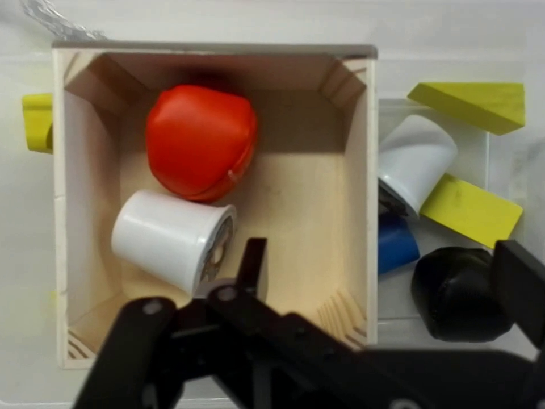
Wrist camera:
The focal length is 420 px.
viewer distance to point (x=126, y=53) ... 166 millimeters.
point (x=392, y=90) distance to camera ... 261 millimeters.
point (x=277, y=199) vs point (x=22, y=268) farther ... Point (x=22, y=268).
